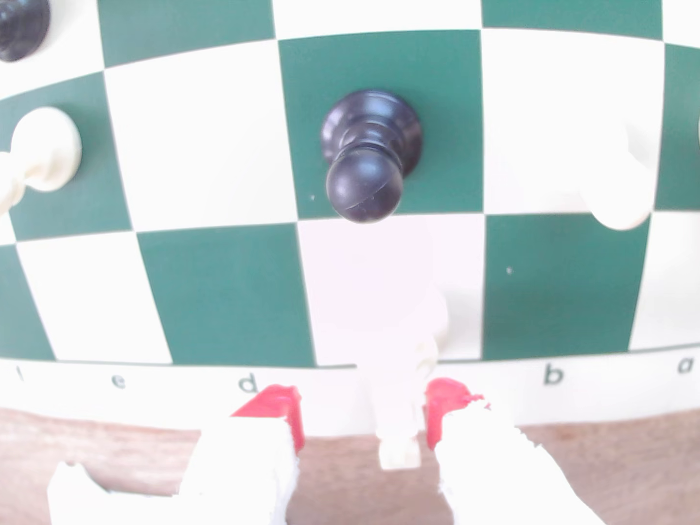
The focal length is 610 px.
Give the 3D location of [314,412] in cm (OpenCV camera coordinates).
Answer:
(-0.9, 3.6, 14.2)

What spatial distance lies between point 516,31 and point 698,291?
0.073 metres

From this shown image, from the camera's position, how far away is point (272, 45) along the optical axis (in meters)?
0.102

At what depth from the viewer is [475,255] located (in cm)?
11.9

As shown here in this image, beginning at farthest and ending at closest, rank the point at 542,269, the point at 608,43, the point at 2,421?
the point at 2,421
the point at 542,269
the point at 608,43

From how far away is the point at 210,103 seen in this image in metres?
0.108

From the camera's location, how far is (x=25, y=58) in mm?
104

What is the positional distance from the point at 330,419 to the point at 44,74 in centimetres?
10.6

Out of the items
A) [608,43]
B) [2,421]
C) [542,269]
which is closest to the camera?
[608,43]

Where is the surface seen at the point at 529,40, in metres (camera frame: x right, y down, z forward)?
(0.032, -0.040, 0.098)

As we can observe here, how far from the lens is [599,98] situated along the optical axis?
10.1 cm

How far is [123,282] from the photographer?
129mm

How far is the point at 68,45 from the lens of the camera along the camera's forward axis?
4.06 inches

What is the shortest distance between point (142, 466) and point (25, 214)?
0.278 feet

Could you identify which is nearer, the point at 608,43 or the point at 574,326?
the point at 608,43

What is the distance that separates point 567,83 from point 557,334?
5.6 centimetres

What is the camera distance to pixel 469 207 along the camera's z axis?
0.374ft

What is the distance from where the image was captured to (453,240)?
117 millimetres

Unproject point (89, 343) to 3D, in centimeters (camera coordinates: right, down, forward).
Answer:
(-6.7, 2.0, 13.9)

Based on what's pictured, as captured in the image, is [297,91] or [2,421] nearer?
[297,91]

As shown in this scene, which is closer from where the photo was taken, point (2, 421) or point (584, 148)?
point (584, 148)

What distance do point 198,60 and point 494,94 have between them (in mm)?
55
